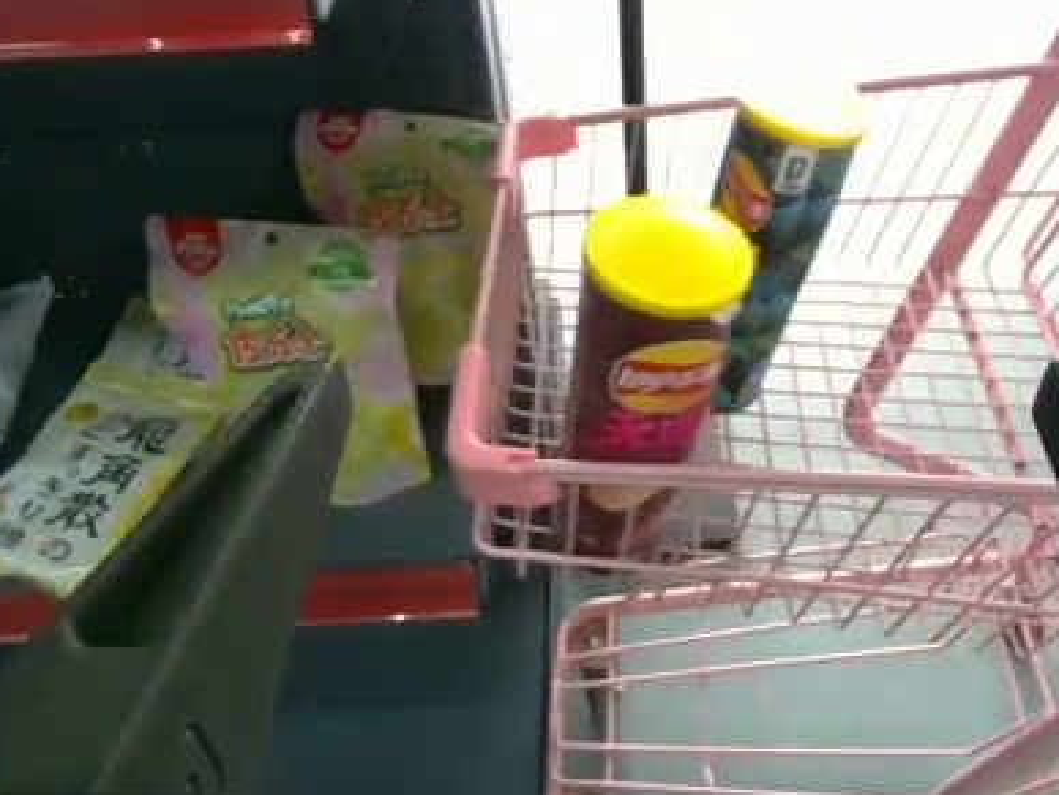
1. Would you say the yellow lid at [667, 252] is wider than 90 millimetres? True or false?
False
